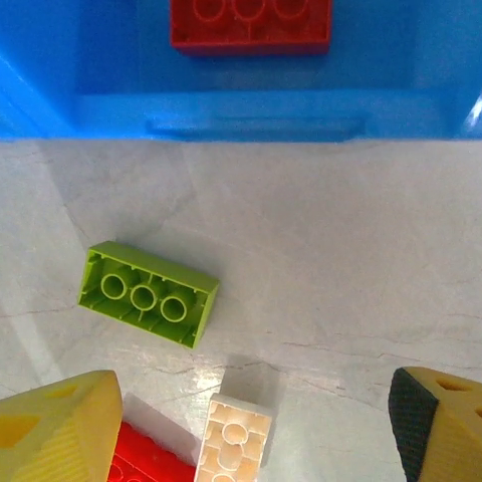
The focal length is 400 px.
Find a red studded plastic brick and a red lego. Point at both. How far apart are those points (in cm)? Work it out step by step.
Red studded plastic brick: at (208, 27), depth ≈ 15.9 cm
Red lego: at (141, 461), depth ≈ 21.4 cm
Gap across the image ≈ 21.1 cm
Depth gap = 21.4 − 15.9 = 5.5 cm
Total distance = √(gap across the image² + depth gap²) = √(21.1² + 5.5²) = 21.8 cm
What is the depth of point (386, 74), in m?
0.170
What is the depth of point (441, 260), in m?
0.184
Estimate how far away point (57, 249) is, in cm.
21.8
